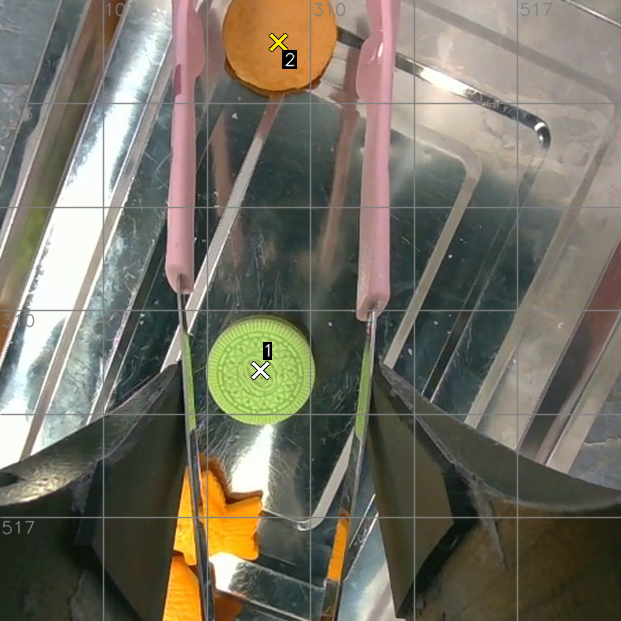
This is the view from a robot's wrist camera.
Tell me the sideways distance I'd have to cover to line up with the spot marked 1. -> 0.8 centimeters to the left
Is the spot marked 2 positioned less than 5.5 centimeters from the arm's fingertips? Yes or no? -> No
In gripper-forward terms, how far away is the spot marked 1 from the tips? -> About 4.5 centimeters
